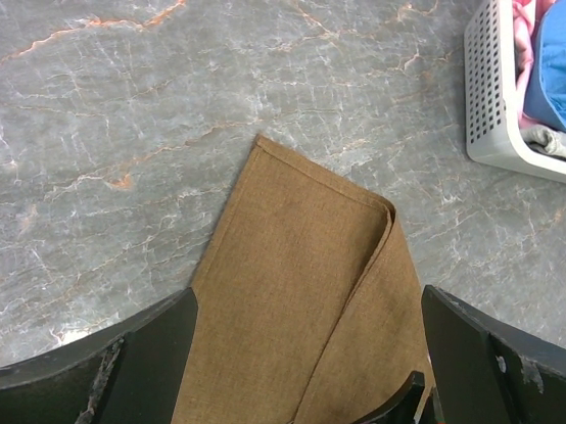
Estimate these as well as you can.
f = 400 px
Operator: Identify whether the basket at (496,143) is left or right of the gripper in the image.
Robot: right
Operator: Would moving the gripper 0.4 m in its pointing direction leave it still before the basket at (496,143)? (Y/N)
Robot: N
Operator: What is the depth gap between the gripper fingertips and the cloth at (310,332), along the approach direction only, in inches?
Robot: 4.3
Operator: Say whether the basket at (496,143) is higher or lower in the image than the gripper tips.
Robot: higher
